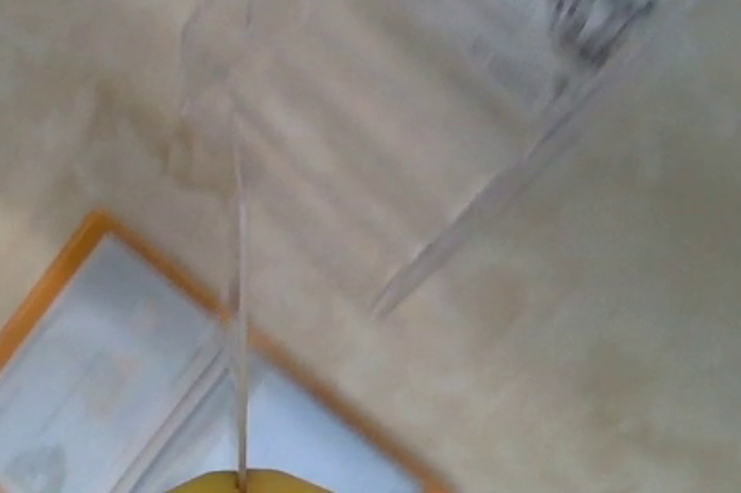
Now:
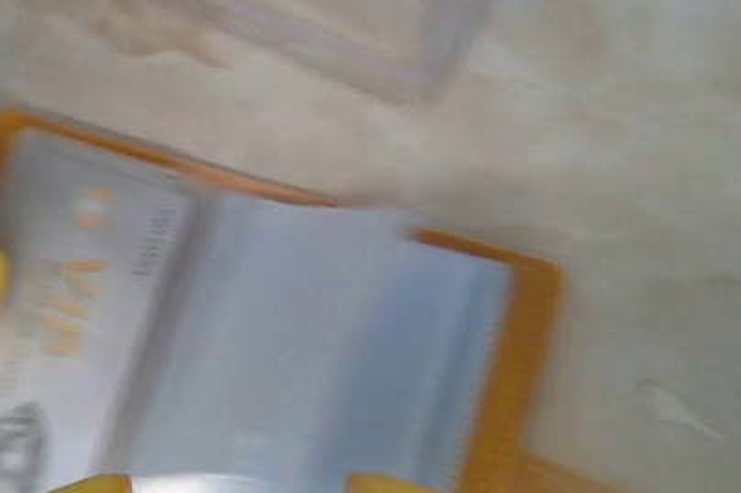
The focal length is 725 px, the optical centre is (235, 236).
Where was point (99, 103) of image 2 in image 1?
[144, 216]
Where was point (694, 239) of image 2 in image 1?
[523, 472]
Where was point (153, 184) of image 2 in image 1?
[170, 299]
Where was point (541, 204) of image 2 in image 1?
[436, 413]
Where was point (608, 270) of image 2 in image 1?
[462, 473]
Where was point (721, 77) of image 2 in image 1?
[581, 368]
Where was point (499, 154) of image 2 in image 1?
[420, 368]
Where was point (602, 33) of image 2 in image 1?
[518, 306]
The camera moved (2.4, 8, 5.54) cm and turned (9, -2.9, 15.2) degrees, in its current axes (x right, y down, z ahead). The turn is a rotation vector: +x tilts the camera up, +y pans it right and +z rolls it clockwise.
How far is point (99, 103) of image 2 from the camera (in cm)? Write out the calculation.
Match in image 1: (144, 216)
Lens distortion: small
Without the rotation = (144, 216) rotated by (-9, 2.9, -15.2) degrees = (193, 349)
Parallax in y = 349 - 103 = 246 px
Pixels from centre = 349 - 236 = 113 px
Depth = (focal length * move down - pixels from centre * move ahead) / parallax = (725 * 8 - 113 * 5.54) / 246 = (5800 - 626.02) / 246 = 5173.98 / 246 = 21.0 cm
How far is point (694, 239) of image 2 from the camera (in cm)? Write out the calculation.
Match in image 1: (523, 472)
Lens distortion: small
Without the rotation = (523, 472) rotated by (-9, 2.9, -15.2) degrees = (657, 513)
Parallax in y = 513 - 239 = 274 px
Pixels from centre = 513 - 236 = 277 px
Depth = (focal length * move down - pixels from centre * move ahead) / parallax = (725 * 8 - 277 * 5.54) / 274 = (5800 - 1534.58) / 274 = 4265.42 / 274 = 15.6 cm
